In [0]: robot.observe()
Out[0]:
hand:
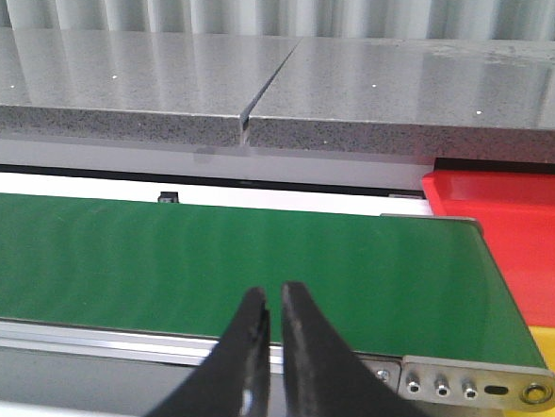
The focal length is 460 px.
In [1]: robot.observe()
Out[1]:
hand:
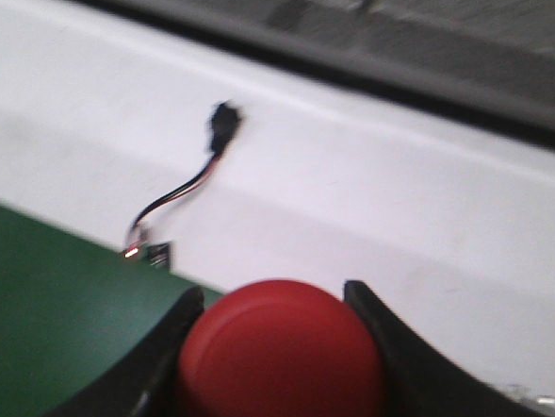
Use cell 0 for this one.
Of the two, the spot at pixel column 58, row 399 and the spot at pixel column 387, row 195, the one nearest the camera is the spot at pixel column 58, row 399.
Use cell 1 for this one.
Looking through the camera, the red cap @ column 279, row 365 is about 8.2 cm away.
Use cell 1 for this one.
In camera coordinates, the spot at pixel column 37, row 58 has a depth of 39.5 cm.
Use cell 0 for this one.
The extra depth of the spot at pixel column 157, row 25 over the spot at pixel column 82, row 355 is 79.8 cm.
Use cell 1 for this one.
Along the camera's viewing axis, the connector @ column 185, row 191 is 33.5 cm out.
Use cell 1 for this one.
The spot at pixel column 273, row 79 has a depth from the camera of 36.6 cm.
